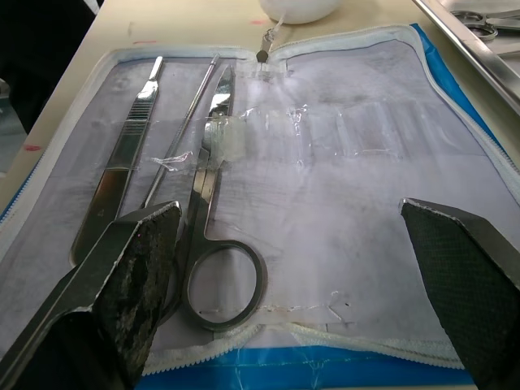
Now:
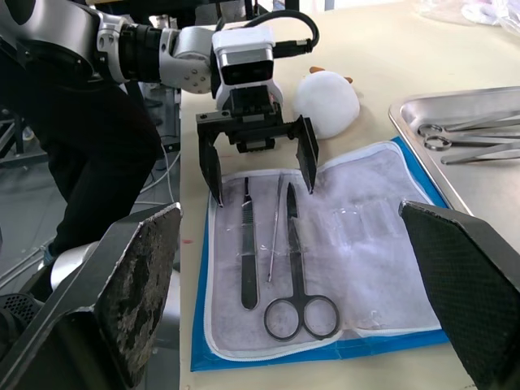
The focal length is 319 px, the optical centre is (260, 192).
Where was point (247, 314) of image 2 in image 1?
hidden
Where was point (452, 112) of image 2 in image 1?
out of view
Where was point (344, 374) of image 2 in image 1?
out of view
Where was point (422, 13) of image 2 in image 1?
out of view
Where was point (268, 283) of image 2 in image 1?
hidden
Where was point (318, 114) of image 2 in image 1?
out of view
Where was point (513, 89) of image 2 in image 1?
out of view
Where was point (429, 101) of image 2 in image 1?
out of view
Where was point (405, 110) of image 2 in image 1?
out of view
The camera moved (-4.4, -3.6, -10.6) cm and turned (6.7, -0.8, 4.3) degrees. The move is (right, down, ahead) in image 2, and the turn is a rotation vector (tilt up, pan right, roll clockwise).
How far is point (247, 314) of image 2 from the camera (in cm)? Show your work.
Match in image 1: hidden, so can't triangulate
Depth by eye ~ 19.6 cm
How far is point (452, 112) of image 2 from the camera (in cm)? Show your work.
Match in image 1: out of view, so can't triangulate
Depth by eye ~ 35.4 cm
